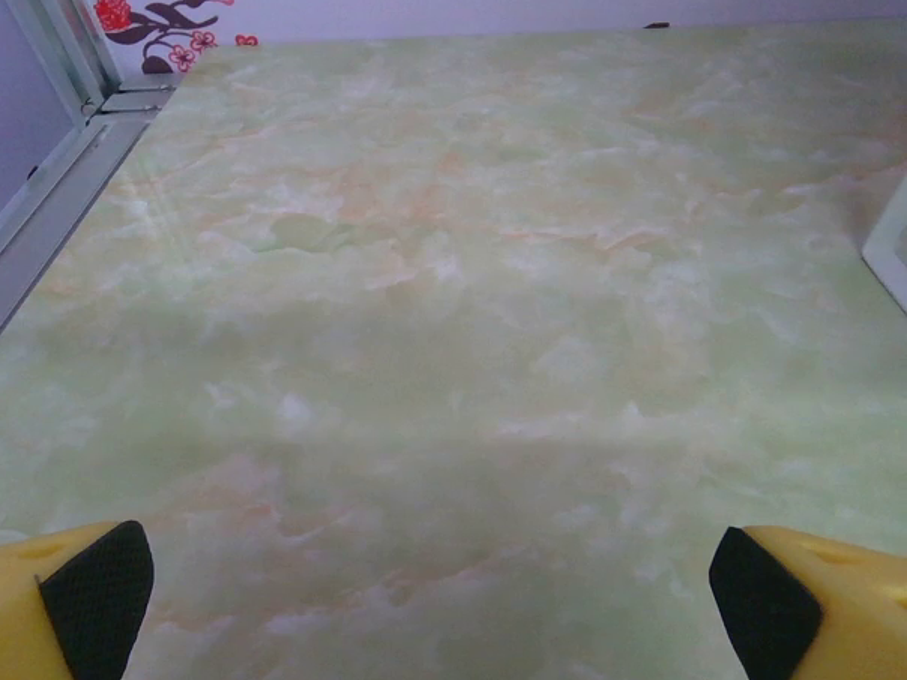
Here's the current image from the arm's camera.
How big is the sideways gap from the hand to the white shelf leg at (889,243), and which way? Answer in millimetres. 181 millimetres to the right
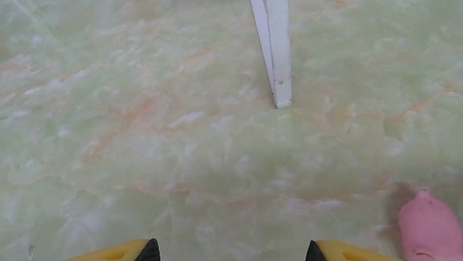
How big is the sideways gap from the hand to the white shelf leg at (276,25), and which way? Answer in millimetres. 22 millimetres to the right
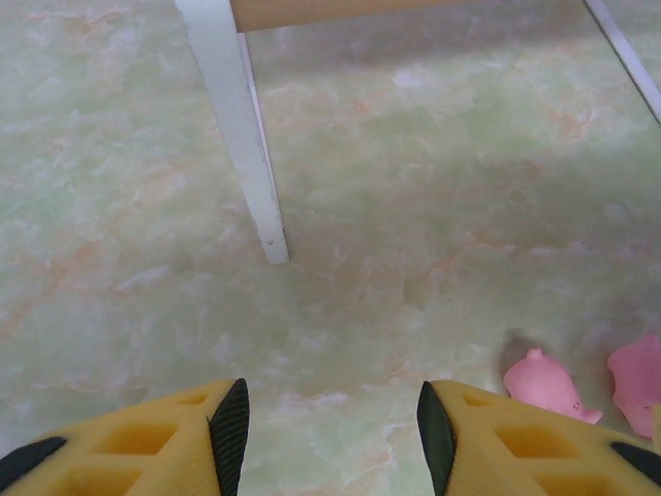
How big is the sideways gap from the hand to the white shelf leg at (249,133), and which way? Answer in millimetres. 28 millimetres to the left
